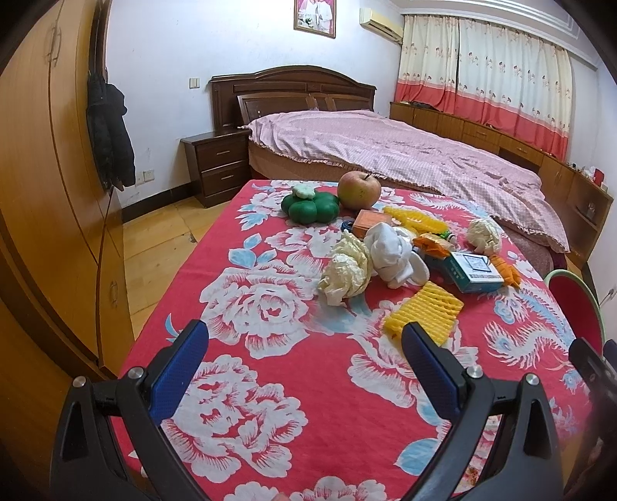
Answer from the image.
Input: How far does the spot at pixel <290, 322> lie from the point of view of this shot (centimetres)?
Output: Roughly 22.2 cm from the viewpoint.
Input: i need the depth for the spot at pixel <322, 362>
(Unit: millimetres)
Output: Approximately 189 mm.
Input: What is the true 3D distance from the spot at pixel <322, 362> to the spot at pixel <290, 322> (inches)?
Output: Somewhere around 2.0 in.
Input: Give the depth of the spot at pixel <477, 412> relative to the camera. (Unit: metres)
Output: It's about 0.044 m away.
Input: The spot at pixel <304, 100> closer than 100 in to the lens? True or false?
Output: True
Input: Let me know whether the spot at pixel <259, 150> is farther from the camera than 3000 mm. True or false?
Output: False
